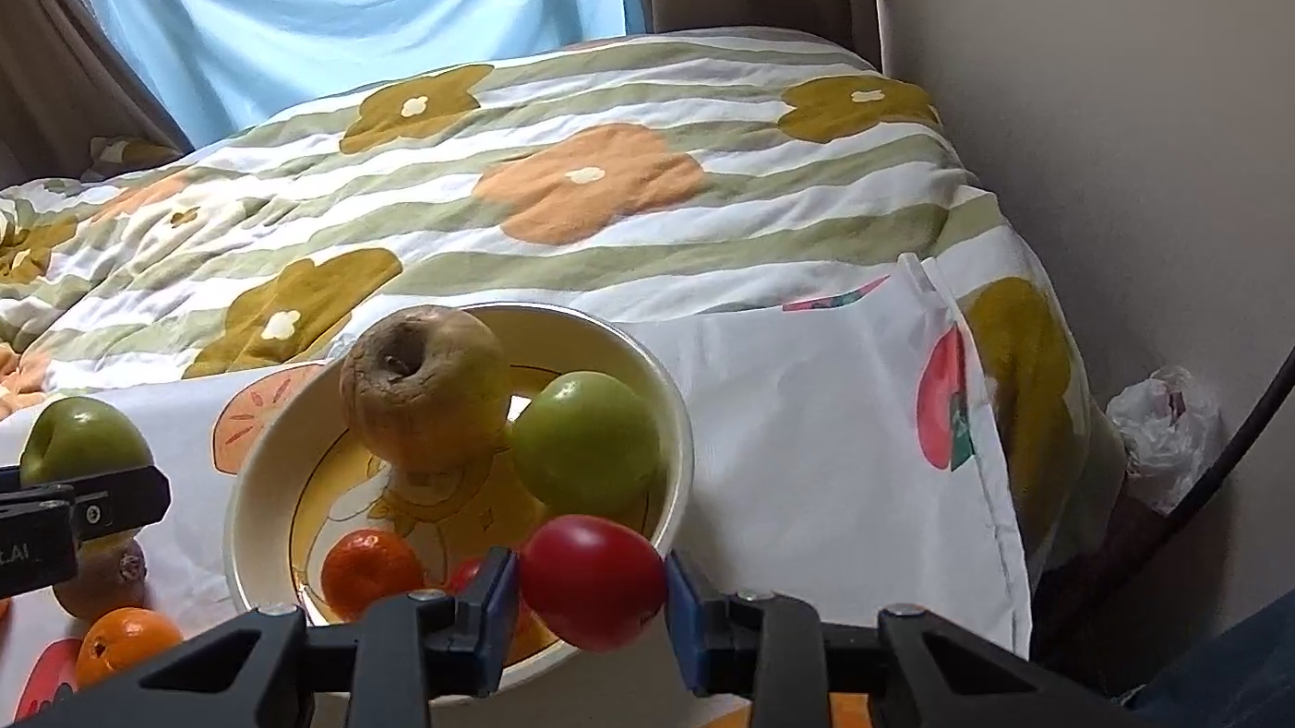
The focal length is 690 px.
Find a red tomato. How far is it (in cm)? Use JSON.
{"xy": [589, 578], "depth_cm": 13.1}
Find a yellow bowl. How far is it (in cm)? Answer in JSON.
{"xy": [307, 486], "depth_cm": 31.0}
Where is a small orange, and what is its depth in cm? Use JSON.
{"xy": [369, 566], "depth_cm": 24.0}
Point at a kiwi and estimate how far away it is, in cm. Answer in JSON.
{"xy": [107, 582], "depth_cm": 26.7}
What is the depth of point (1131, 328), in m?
0.634
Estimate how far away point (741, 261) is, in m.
0.677
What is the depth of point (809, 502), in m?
0.267
